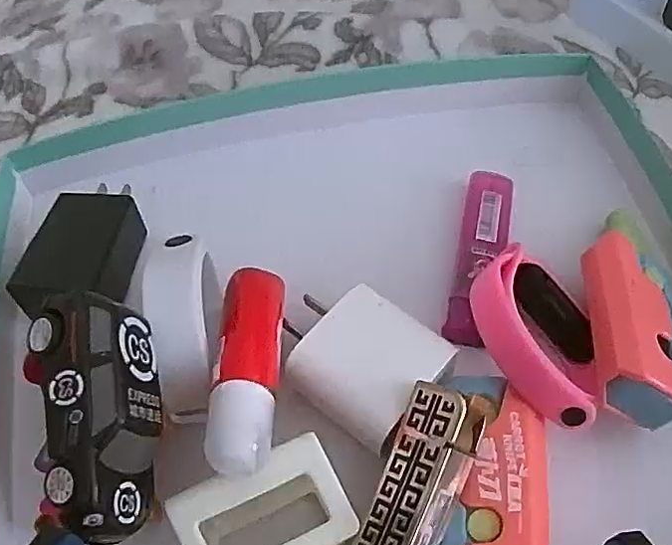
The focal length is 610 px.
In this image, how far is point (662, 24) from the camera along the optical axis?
0.983 ft

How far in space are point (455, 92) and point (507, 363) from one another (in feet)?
0.50

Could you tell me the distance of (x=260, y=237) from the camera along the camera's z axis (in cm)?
25.4

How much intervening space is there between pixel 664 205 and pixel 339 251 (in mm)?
143

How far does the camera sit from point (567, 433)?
0.661 ft

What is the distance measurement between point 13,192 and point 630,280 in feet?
0.87

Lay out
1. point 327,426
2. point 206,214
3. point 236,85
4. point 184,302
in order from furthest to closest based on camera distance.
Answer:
point 236,85
point 206,214
point 327,426
point 184,302

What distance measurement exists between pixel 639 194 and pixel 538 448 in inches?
5.55

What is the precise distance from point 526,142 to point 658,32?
12.5 centimetres

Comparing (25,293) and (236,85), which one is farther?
(236,85)

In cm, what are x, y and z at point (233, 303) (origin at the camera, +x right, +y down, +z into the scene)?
(-3.3, 1.0, 19.5)

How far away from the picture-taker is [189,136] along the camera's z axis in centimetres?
27.6

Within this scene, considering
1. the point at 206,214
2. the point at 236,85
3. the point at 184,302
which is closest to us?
the point at 184,302

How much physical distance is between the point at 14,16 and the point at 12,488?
357 mm

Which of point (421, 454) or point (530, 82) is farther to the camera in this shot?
point (530, 82)

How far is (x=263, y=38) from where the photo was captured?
0.33 m

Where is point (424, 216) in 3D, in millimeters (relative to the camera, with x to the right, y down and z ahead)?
(37, -24, 257)

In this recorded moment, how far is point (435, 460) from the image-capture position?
16.3 cm

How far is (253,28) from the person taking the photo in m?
0.33

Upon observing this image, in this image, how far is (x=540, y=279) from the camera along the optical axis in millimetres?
213

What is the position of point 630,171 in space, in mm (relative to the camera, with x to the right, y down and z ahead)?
(137, -51, 261)

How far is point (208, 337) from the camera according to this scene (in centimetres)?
18.9
